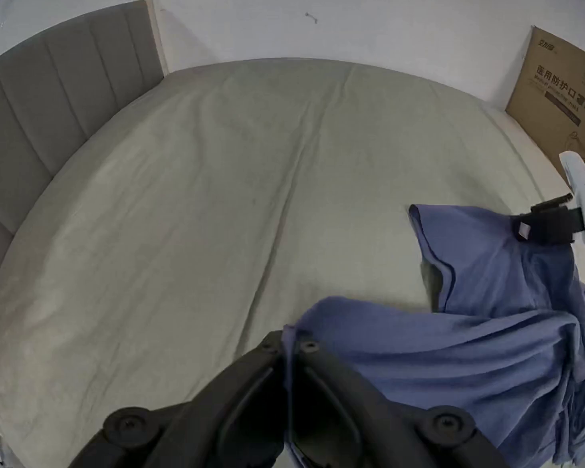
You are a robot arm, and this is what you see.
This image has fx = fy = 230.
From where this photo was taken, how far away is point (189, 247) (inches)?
It's roughly 8.1 inches from the lens.
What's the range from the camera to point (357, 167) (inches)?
It's 10.8 inches away.
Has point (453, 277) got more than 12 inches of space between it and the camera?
No.
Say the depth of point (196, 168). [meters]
Approximately 0.275 meters.
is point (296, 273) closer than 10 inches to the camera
Yes.
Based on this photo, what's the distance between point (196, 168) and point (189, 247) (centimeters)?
Approximately 12.5 centimeters.
